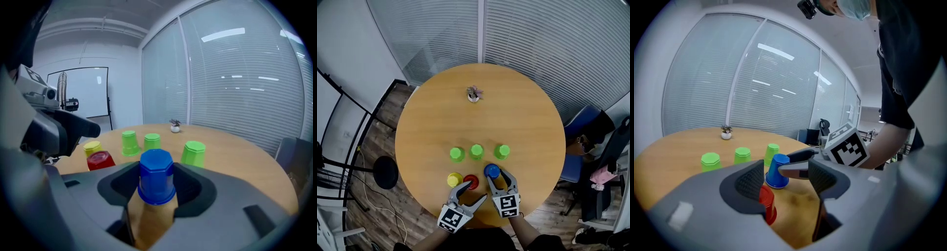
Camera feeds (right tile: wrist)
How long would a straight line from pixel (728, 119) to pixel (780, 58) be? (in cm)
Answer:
Just about 94.2 cm.
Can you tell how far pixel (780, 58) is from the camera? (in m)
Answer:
Estimated at 0.753 m.
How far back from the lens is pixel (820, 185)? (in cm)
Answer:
Depth: 6.6 cm.
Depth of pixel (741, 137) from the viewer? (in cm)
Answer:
About 46.8 cm.
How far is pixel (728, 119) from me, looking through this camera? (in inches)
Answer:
The depth is 25.1 in.
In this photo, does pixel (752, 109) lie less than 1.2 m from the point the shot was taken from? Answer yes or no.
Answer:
yes
